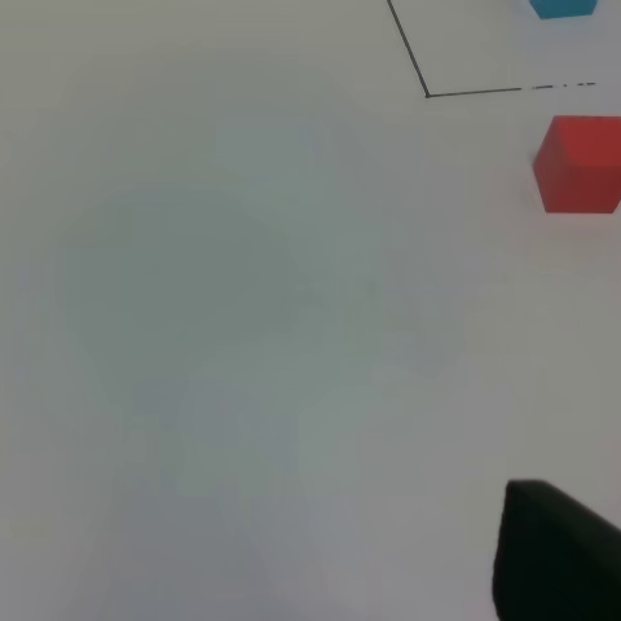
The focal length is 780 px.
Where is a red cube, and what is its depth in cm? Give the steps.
Pixel: (581, 163)
Edges: (581, 115), (581, 212)
Span in pixels = 212 - 115 = 97 px
Real span ≈ 5.5 cm
Depth = focal length × real span / span in pixels = 780 × 5.5 / 97 = 44.2 cm
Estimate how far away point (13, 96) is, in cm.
51.2
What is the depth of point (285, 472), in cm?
36.8
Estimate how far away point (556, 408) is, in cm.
39.3
